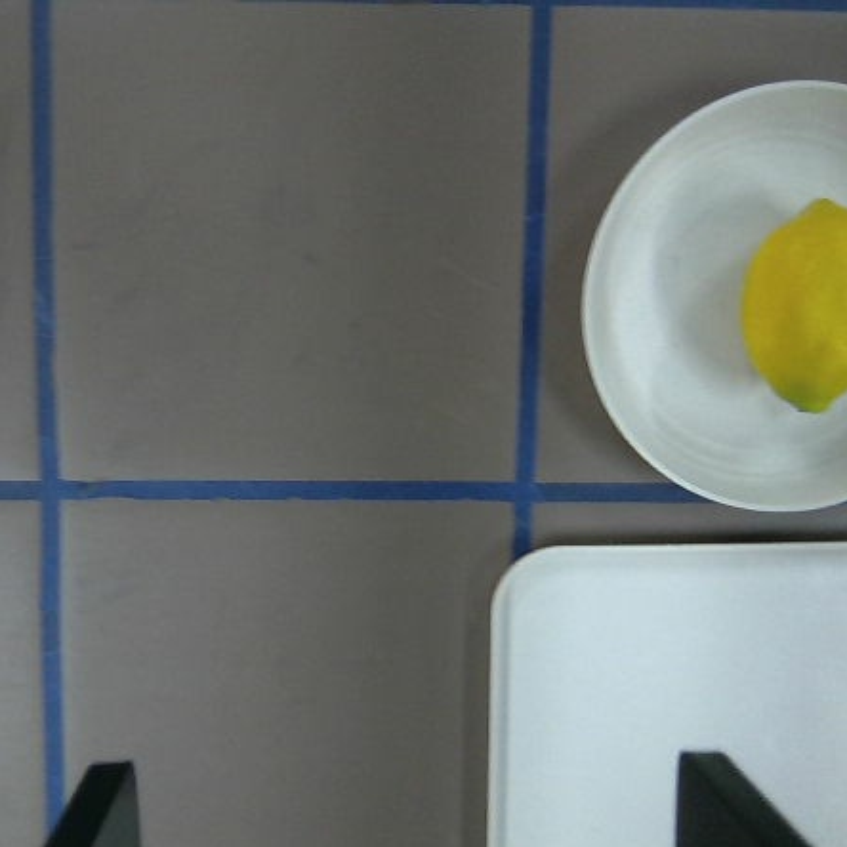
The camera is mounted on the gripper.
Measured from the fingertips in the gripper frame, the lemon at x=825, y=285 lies 20 centimetres to the right, 11 centimetres up and 24 centimetres forward.
